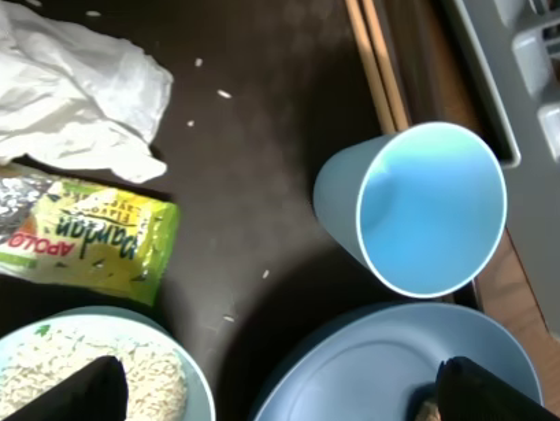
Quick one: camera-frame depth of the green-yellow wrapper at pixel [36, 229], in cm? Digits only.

21.7

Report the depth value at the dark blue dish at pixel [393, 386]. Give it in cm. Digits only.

29.6

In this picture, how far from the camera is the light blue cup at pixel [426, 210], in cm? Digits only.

24.4

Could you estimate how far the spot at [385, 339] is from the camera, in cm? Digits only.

28.4

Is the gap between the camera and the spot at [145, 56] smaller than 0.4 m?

Yes

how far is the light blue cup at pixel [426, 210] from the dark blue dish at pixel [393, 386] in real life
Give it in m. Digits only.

0.129

